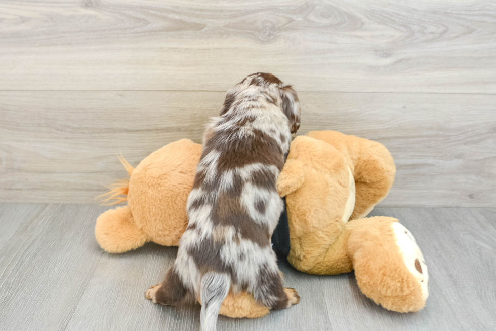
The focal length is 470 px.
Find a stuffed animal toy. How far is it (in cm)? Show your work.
Position in the image: (313, 217)
Opposite edges: (105, 194), (411, 234)
Apparent span = √((411 − 105)² + (234 − 194)²) = 309 px
Physical span ≈ 44.0 cm
Depth = focal length × physical span / apparent span = 470 × 44.0 / 309 = 66.9 cm
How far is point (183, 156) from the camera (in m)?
0.71
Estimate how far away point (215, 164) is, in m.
0.62
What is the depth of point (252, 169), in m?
0.61
